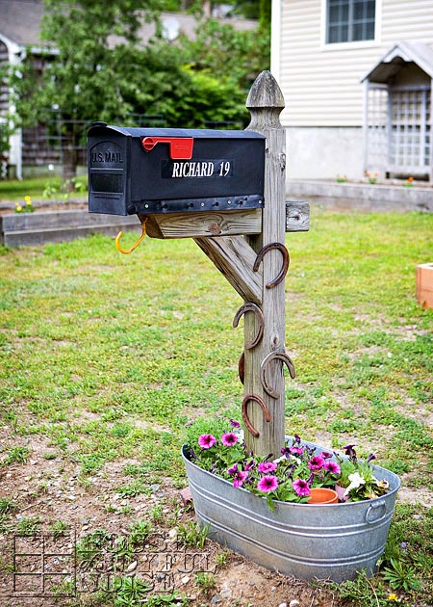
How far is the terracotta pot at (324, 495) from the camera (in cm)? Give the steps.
Edge pixels: (307, 499), (338, 499)
Real size ~ 11.1 cm
Size in pixels = 338 - 307 = 31 px
Focal length ~ 790 px
Depth = focal length * real size / size in pixels = 790 * 11.1 / 31 = 282.9 cm
